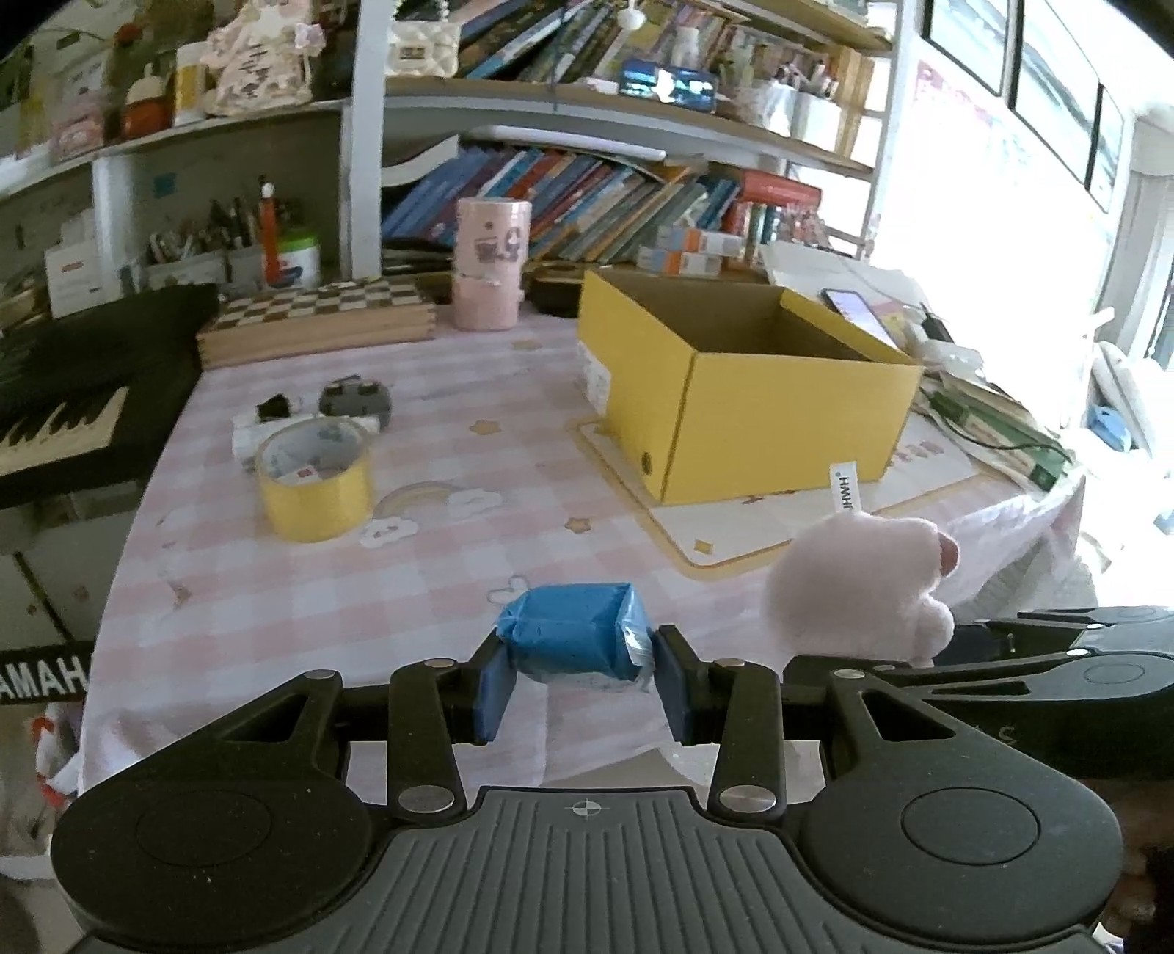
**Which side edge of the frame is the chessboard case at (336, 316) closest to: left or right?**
left

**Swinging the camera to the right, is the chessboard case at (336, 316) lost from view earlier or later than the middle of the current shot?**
earlier

